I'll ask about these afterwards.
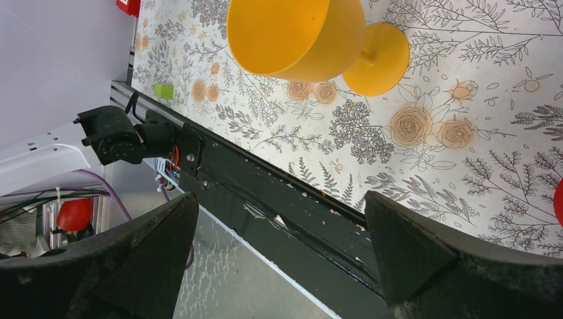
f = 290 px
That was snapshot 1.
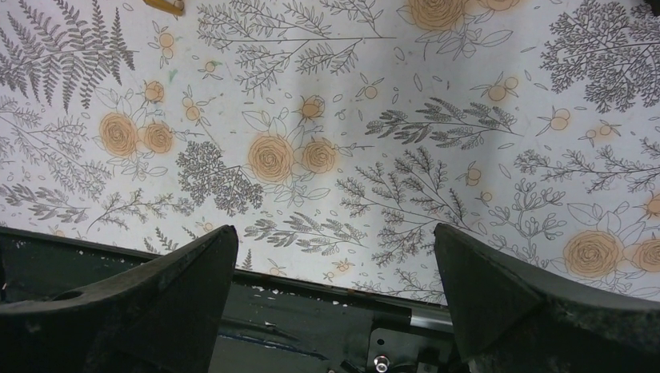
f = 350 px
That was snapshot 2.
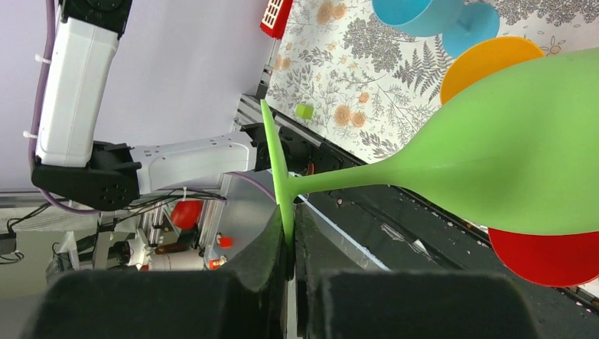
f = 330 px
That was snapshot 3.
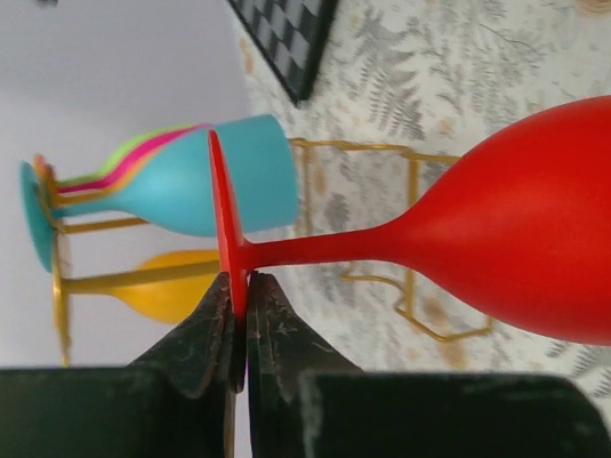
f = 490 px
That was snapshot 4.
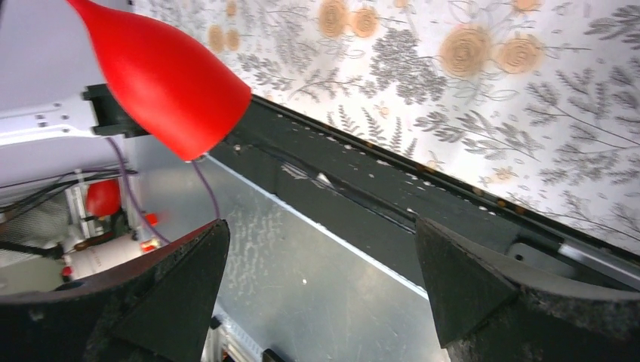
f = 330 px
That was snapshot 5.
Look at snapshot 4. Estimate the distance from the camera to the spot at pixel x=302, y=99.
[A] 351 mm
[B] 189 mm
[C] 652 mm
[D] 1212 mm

C

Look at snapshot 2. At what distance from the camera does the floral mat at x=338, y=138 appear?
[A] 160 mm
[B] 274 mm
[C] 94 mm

B

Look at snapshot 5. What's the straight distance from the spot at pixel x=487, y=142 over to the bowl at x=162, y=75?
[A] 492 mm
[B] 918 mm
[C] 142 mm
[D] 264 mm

D

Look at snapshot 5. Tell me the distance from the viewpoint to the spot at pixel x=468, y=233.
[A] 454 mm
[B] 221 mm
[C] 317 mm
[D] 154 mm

C

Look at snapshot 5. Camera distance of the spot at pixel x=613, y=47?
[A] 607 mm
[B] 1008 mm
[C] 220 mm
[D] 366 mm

C

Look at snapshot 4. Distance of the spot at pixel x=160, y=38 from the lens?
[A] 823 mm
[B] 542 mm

A

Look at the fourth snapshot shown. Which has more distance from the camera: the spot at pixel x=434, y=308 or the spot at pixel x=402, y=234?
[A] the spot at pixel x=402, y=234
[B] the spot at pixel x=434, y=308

B

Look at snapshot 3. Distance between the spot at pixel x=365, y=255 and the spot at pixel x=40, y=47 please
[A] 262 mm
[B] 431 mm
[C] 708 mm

C

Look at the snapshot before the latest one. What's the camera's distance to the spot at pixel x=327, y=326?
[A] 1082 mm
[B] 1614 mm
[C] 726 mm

C

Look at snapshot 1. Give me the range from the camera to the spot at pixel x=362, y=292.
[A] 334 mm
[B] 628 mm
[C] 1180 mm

A

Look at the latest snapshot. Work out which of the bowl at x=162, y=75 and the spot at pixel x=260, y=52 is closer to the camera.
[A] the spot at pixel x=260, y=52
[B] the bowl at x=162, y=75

B

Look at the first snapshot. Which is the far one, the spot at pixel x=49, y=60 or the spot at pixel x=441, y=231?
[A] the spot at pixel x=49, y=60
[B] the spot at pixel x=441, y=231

A

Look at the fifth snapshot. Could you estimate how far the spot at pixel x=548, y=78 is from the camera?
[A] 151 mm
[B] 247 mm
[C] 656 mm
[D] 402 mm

B

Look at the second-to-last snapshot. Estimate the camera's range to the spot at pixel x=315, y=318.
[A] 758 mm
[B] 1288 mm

A

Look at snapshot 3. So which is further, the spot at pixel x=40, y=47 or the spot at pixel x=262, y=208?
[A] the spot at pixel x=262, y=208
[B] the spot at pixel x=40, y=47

A

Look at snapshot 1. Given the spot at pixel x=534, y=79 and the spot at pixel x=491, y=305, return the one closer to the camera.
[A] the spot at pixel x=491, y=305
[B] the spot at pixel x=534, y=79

A

